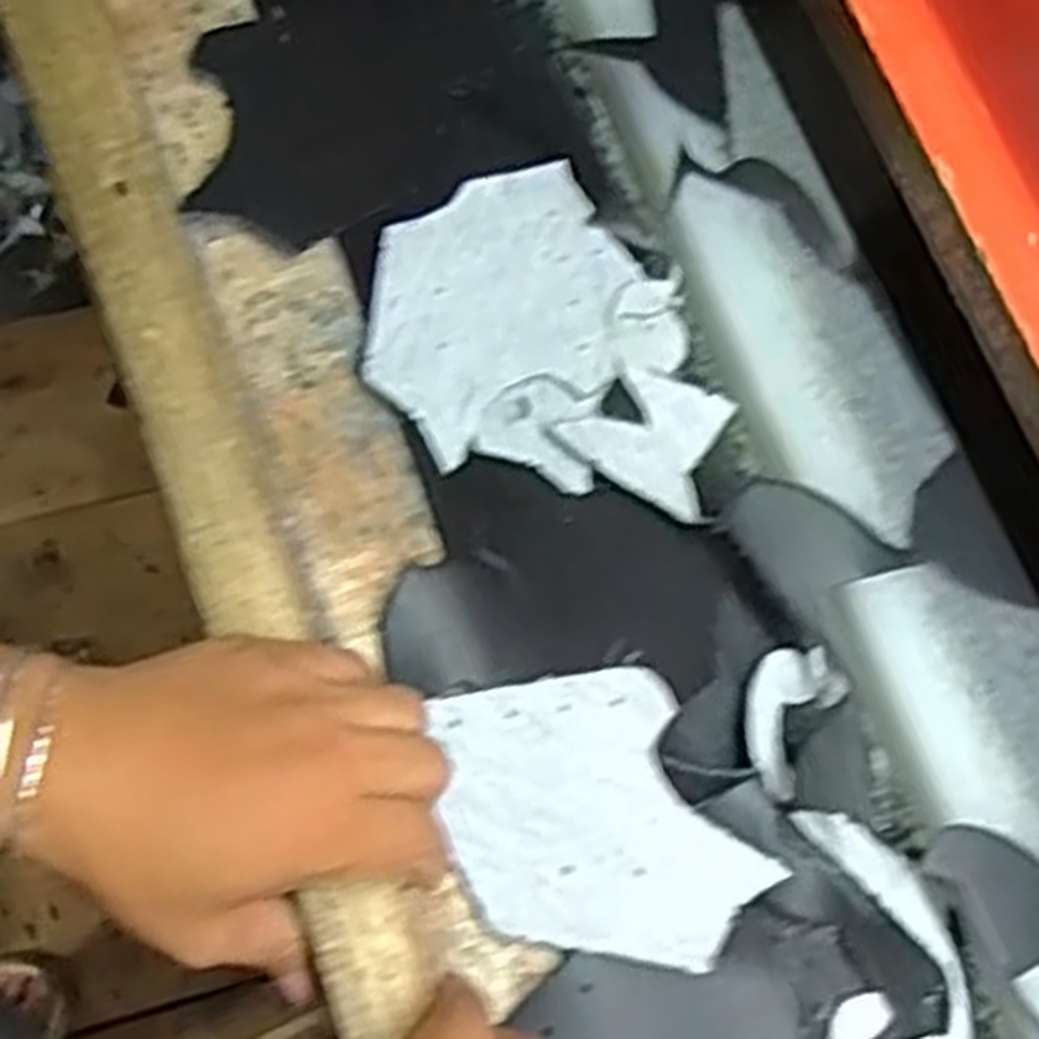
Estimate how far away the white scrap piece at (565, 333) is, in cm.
53.7
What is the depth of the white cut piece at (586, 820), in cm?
46.5
